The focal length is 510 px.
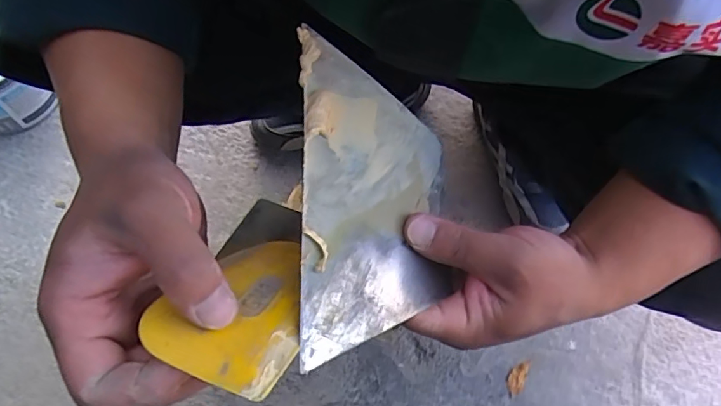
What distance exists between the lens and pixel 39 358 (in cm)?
59.1

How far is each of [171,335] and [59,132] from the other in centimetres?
66.1

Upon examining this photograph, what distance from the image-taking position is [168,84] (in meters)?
0.31

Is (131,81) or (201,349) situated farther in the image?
(131,81)

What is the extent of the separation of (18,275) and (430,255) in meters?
0.60

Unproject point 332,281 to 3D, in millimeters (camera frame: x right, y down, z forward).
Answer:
(-14, 38, 244)

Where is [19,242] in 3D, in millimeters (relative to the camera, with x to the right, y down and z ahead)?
(-447, 52, 664)

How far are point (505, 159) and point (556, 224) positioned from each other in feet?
0.36

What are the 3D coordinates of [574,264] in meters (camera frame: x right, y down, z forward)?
(0.123, 0.036, 0.291)

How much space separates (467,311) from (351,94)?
0.457 ft

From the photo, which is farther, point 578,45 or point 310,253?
point 578,45

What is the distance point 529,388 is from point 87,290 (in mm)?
553

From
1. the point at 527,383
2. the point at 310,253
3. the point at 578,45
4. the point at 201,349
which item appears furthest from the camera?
the point at 527,383

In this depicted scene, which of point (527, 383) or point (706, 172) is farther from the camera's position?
point (527, 383)

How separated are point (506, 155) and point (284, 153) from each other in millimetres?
314

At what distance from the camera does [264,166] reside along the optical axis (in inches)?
28.85

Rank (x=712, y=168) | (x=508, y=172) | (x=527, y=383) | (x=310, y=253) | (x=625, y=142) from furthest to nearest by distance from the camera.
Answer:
(x=508, y=172), (x=527, y=383), (x=625, y=142), (x=712, y=168), (x=310, y=253)

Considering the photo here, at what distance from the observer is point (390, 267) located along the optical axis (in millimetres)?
272

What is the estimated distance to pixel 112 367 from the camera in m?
0.21

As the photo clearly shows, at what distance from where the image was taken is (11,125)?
72.2cm

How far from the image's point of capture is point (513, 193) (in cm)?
68.8

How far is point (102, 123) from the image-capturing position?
0.854 ft

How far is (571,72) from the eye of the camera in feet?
0.98
